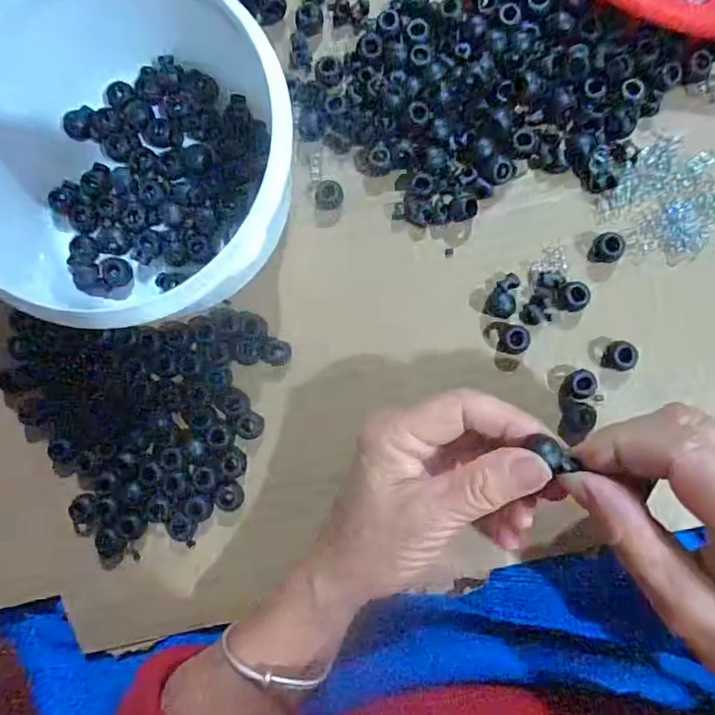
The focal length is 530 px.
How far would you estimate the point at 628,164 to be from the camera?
0.280m

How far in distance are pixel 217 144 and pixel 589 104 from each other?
7.96 inches

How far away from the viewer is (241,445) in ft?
0.949

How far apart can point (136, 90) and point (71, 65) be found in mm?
33

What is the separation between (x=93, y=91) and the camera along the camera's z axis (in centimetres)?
29.4

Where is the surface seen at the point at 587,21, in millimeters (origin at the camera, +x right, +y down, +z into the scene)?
(121, -177, 277)

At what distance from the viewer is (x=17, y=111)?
0.879ft

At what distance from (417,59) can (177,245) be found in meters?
0.166

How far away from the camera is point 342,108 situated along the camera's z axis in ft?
0.961

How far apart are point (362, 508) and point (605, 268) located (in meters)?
0.181

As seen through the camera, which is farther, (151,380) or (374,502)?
(151,380)

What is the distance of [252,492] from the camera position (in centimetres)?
29.2

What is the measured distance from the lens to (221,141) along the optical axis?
0.293 m

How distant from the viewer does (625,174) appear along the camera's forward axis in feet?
0.920

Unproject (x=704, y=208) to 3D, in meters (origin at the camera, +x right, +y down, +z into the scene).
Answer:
(0.182, -0.078, 0.276)

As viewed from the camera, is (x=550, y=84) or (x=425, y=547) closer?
(x=425, y=547)

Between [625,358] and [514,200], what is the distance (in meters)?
0.105

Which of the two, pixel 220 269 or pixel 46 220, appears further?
pixel 46 220

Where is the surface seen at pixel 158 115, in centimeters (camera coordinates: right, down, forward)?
(-11.2, -13.6, 29.6)

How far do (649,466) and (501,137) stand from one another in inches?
7.35

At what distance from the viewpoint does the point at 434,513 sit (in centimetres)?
21.6
